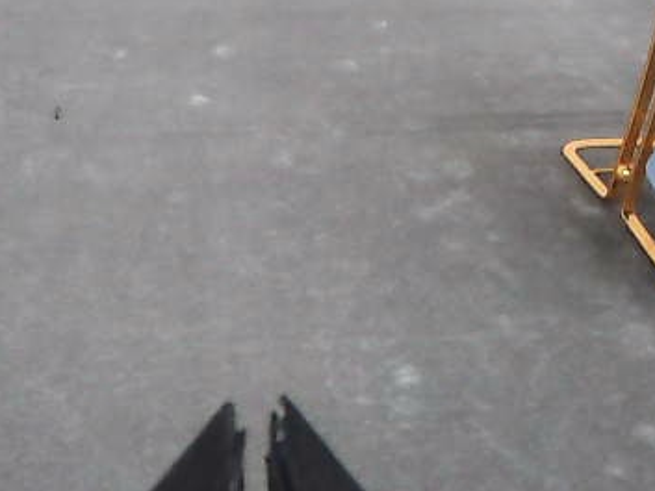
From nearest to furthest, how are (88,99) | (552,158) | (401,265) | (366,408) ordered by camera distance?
(366,408) < (401,265) < (552,158) < (88,99)

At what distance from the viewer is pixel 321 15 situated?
58.5 centimetres

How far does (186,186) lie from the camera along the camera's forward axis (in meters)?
0.39

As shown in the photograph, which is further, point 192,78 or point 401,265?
point 192,78

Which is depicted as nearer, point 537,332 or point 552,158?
point 537,332

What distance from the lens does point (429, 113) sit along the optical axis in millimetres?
465

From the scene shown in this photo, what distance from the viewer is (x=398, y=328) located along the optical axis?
31.5 centimetres

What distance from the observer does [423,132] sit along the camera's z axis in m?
0.45

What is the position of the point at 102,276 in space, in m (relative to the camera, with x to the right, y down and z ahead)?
(-0.089, 0.013, 0.330)

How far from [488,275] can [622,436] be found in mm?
87

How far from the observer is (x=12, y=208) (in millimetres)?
366

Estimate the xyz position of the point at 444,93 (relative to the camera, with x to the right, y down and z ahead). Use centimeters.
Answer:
(6.6, -8.7, 48.6)

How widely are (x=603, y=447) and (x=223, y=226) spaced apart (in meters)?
0.17

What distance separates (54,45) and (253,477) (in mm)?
465

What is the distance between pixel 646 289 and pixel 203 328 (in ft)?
0.57

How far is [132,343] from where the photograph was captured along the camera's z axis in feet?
0.98

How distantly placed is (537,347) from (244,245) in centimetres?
12.3

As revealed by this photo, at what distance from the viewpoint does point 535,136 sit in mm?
449

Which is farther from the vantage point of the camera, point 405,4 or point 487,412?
point 405,4

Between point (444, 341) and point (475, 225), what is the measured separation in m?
0.08

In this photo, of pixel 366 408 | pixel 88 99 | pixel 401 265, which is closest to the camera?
pixel 366 408

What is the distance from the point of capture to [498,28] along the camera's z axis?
0.58m

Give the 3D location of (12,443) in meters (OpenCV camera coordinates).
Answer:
(-0.098, 0.062, 0.258)
